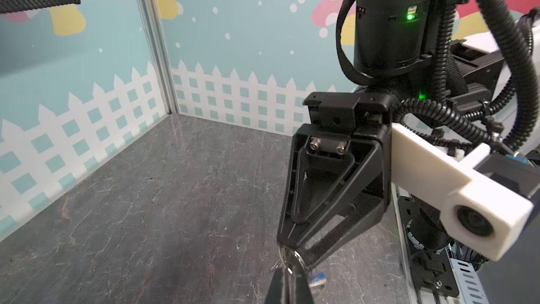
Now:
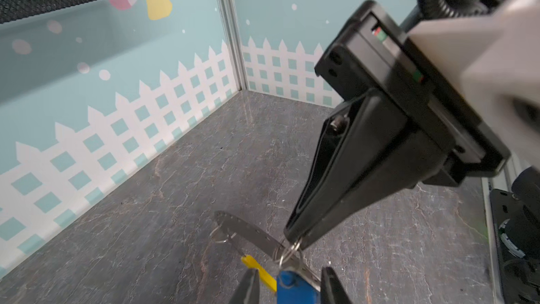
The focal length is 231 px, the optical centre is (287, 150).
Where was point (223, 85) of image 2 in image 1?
[149, 108]
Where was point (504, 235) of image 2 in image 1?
[410, 233]
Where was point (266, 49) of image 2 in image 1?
[198, 73]
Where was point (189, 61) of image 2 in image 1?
[108, 83]
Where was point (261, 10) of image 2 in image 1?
[193, 35]
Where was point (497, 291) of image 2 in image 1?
[409, 280]
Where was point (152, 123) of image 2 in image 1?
[56, 154]
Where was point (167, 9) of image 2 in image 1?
[79, 25]
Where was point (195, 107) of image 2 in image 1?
[116, 133]
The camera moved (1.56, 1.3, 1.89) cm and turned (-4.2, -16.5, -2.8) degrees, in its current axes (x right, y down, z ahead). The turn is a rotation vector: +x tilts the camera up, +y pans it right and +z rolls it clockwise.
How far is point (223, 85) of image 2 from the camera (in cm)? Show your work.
Same point in image 1: (149, 108)
Lens distortion: small
Corrected for the turn = (149, 108) rotated by (4.2, 16.5, 2.8) degrees = (229, 91)
Shift in x = 229 - 223 = 6 px, too small to triangulate
Depth by eye ≈ 79.8 cm
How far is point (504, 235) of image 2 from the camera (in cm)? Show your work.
Same point in image 1: (410, 233)
Lens distortion: small
Corrected for the turn = (410, 233) rotated by (4.2, 16.5, 2.8) degrees = (503, 240)
Shift in y = 240 - 235 = 5 px, too small to triangulate
Depth by eye ≈ 35.6 cm
